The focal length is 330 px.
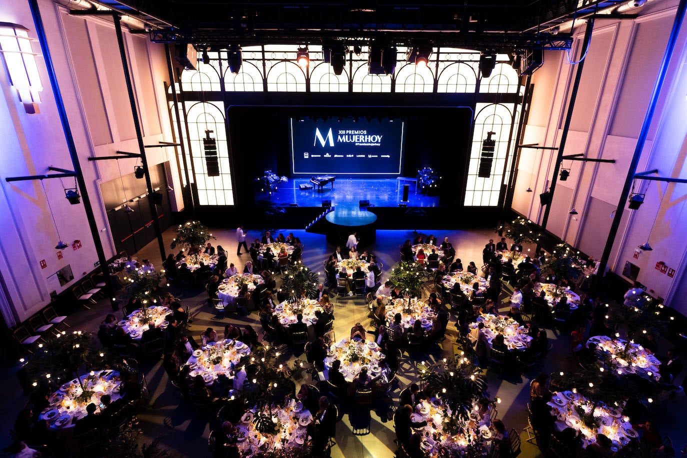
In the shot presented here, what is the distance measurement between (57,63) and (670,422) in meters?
17.7

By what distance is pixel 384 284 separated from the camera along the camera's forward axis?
10664mm

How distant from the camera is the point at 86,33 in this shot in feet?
36.0

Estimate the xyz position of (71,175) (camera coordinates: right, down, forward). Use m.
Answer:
(-6.88, -1.35, 8.45)

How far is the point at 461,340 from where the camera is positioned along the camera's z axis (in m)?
8.85

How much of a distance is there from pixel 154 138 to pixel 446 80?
44.7 ft

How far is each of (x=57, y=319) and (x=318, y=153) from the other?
15.2 m

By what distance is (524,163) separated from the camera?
16469 millimetres

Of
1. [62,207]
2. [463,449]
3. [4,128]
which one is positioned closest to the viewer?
[463,449]

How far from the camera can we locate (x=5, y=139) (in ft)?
27.0

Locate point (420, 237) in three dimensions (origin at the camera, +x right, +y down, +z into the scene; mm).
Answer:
(3135, 355, 13555)

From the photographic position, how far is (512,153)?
16812 millimetres

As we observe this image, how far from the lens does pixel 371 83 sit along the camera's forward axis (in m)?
15.8

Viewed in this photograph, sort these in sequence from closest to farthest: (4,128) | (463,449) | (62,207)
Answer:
(463,449), (4,128), (62,207)

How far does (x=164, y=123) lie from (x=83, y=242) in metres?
7.12

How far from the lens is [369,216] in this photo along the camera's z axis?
15758mm

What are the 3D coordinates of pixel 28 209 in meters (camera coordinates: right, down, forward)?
(-8.35, -0.52, 8.86)

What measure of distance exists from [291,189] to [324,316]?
12471 mm

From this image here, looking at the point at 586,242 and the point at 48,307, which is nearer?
the point at 48,307

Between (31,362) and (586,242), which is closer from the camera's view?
(31,362)

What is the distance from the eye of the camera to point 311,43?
37.4 ft

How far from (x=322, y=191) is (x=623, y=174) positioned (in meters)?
13.6
